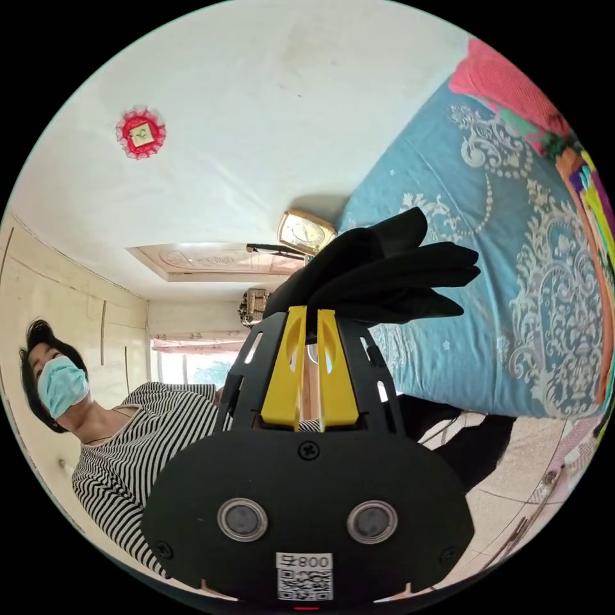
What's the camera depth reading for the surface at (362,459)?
4.2 cm
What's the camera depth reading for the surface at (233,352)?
450.7 cm
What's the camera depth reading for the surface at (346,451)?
4.5 cm
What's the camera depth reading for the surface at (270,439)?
4.8 cm
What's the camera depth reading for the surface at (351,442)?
4.7 cm
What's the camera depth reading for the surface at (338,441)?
4.8 cm
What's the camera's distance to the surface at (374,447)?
4.5 cm
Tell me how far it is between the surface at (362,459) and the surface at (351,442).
0.7 cm
